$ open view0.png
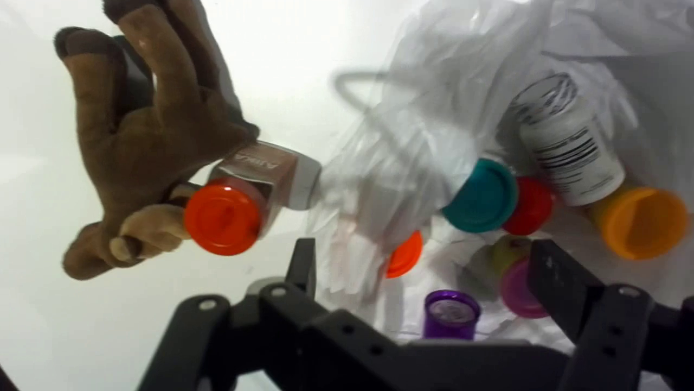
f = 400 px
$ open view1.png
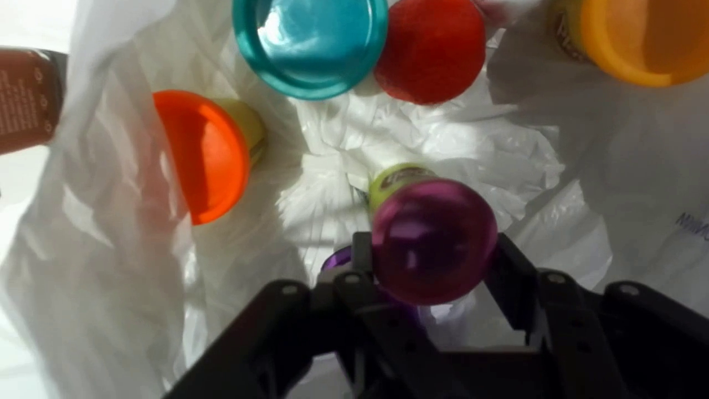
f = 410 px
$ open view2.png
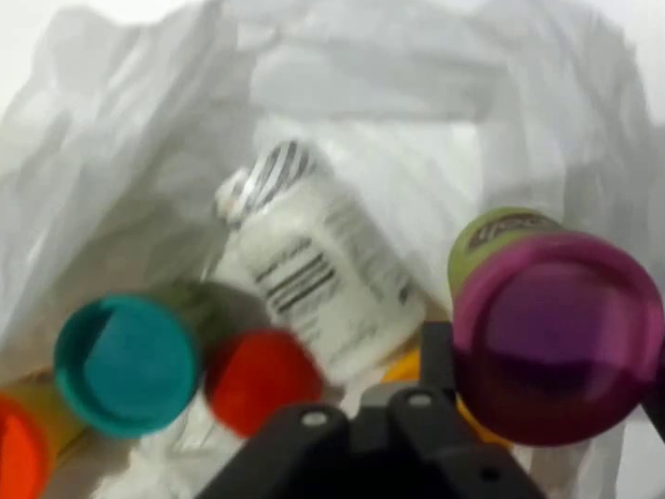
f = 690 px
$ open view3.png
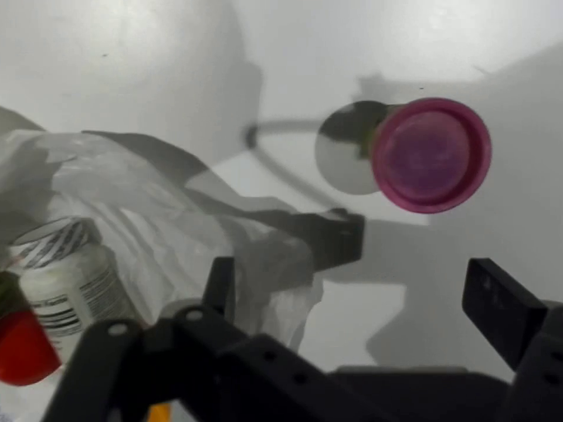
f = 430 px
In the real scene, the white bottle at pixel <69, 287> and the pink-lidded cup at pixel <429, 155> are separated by 189 millimetres, point to point.
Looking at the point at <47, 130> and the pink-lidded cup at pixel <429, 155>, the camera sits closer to the pink-lidded cup at pixel <429, 155>.
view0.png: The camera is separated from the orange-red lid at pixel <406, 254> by 281 millimetres.
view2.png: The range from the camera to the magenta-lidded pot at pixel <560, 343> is 147 millimetres.
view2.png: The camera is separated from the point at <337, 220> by 246 millimetres.
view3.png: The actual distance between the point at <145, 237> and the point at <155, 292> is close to 36 millimetres.
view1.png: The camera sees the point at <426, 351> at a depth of 87 millimetres.
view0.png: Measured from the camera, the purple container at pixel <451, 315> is 328 millimetres away.
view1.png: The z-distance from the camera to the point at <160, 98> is 142 millimetres.
